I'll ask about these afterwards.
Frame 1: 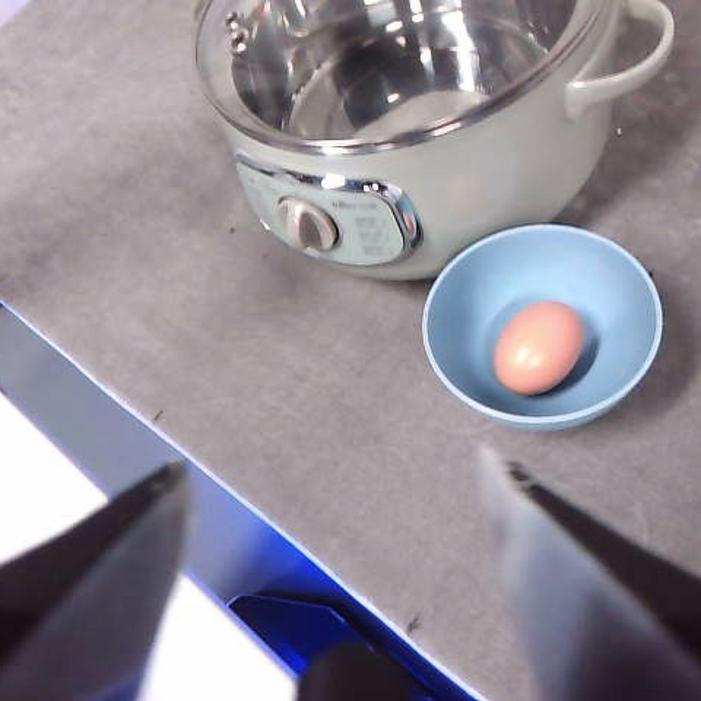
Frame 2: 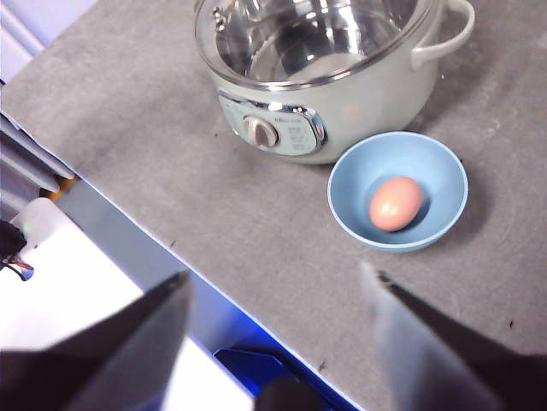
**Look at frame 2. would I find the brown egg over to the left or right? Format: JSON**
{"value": "right"}

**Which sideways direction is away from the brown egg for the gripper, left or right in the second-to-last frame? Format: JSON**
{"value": "left"}

